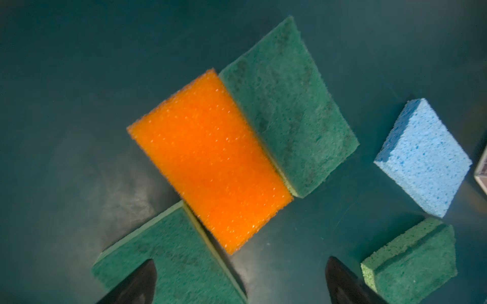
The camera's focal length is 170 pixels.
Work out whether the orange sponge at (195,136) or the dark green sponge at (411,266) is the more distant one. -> The dark green sponge
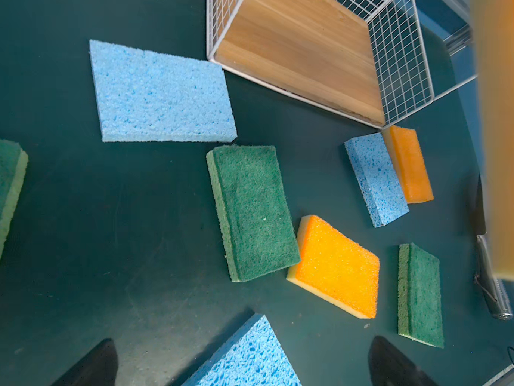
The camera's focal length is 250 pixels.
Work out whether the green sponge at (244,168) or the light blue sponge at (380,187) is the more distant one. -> The light blue sponge
